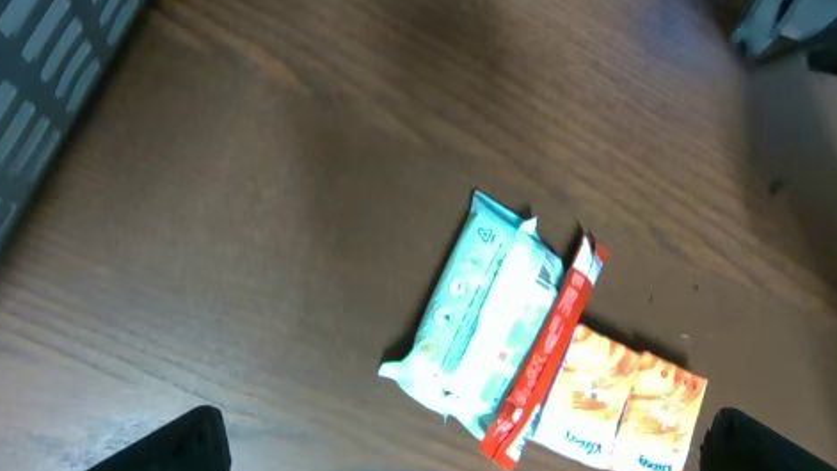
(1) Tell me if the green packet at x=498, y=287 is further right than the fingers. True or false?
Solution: True
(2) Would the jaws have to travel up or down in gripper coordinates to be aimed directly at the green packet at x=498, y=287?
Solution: You'd move down.
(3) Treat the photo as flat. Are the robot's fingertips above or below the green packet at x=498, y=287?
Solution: In the photo, the robot's fingertips are below the green packet at x=498, y=287.
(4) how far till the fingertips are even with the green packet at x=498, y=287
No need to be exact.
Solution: The green packet at x=498, y=287: 22 centimetres.
